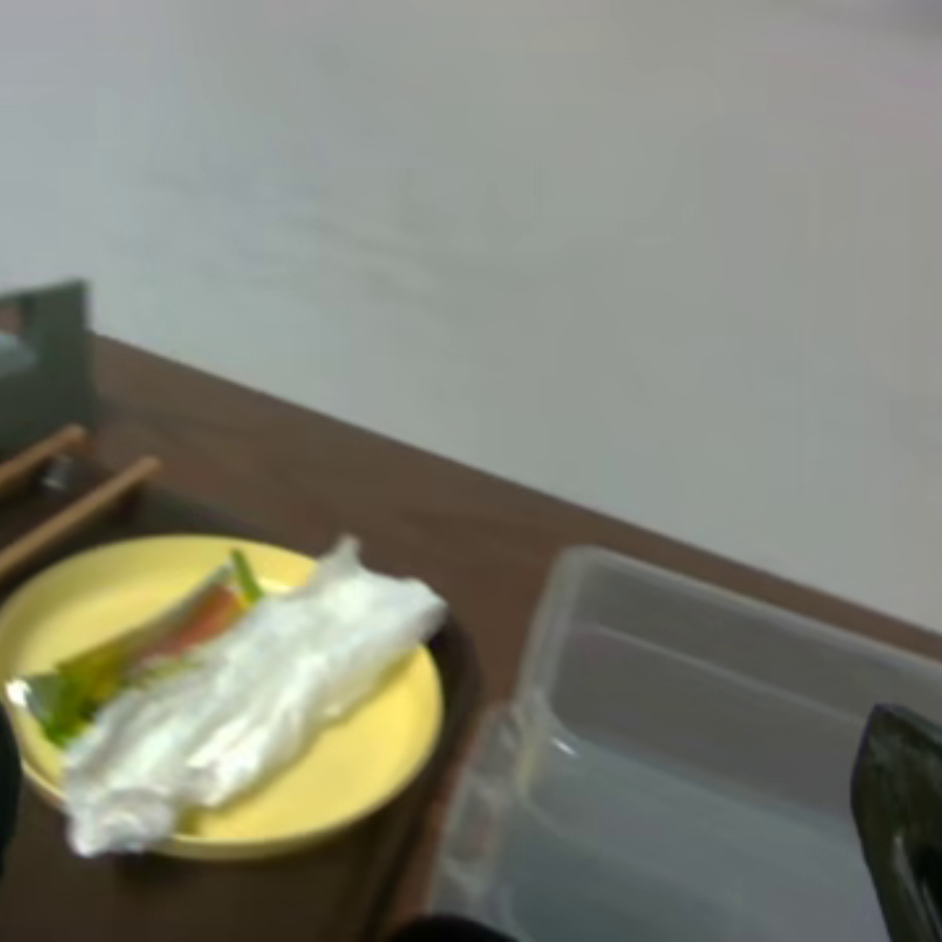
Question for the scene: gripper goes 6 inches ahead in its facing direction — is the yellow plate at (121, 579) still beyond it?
Yes
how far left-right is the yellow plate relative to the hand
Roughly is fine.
6 inches to the left
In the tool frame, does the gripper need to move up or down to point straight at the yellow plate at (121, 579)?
Down
